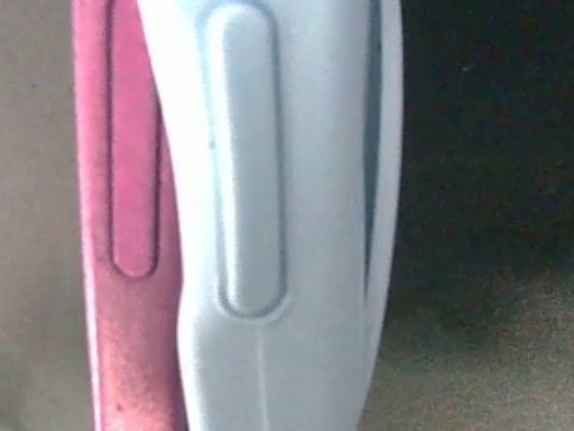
How far away from the viewer does pixel [530, 407] sit (inches)? A rough figure will do. -> 5
What is the distance between the camera and pixel [409, 244] (inches)? A rough figure will do. -> 5
From where the camera stands, is pixel [493, 318] or pixel [17, 342] closer? -> pixel [493, 318]
From this vantage point, how far off is pixel [335, 417] (inches)? A rough figure will do. -> 2
Along the viewing direction, how far away is pixel [483, 32] (inches)? A rough figure will do. -> 4
If I'm looking through this camera, how far away is pixel [428, 30] (inches)? A rough figure will do. -> 4
Based on this photo, what's the distance between pixel [428, 30] and pixel [493, 318] (inches)? A rough figure will do. -> 2
